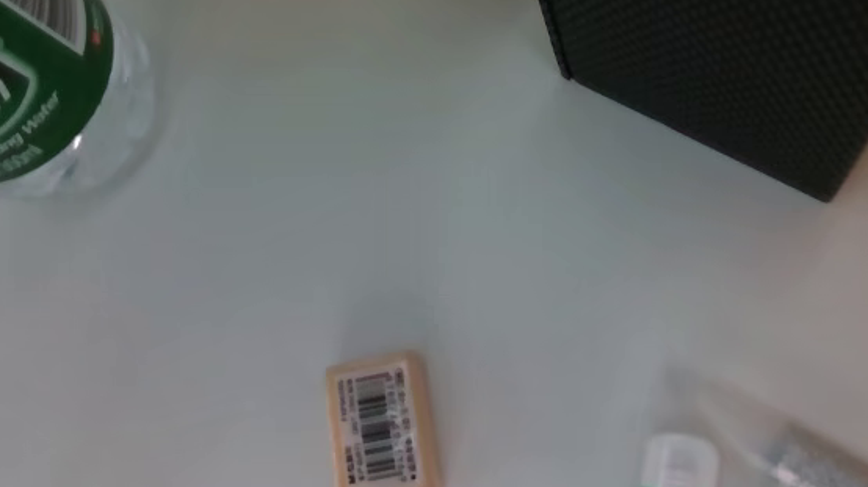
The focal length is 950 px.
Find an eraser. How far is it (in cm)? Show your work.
Position in the image: (379, 398)
Edge pixels: (333, 438), (433, 422)
Apparent span = √((433 − 333)² + (438 − 422)²) = 101 px
Real span ≈ 2.3 cm
Depth = focal length × real span / apparent span = 950 × 2.3 / 101 = 21.6 cm
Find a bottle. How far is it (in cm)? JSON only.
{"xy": [52, 88], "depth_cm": 21.7}
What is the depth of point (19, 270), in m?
0.257
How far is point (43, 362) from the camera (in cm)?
24.7
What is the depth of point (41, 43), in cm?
21.0
